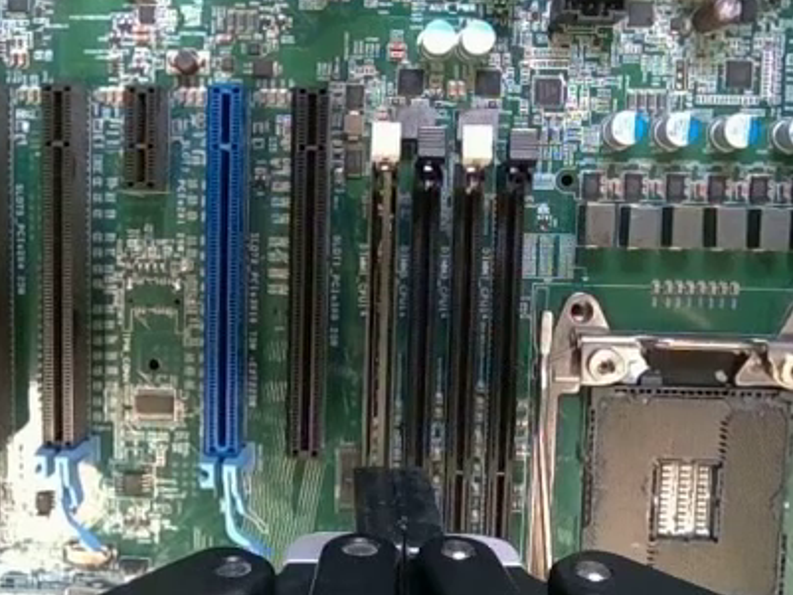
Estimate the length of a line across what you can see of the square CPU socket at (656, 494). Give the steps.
True span ≈ 5.0 cm
Endpoints: (585, 492), (785, 498)
Span in the image = √((785 - 585)² + (498 - 492)²) = 200 px
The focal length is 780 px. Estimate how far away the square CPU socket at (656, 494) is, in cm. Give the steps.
Distance = focal length × true span / span in the image = 780 × 5.0 / 200 = 19.5 cm
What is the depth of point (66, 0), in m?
0.191
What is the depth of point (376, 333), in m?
0.191
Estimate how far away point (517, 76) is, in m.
0.188
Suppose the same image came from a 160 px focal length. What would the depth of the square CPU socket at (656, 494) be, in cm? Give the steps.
Distance = focal length × true span / span in the image = 160 × 5.0 / 200 = 4.0 cm
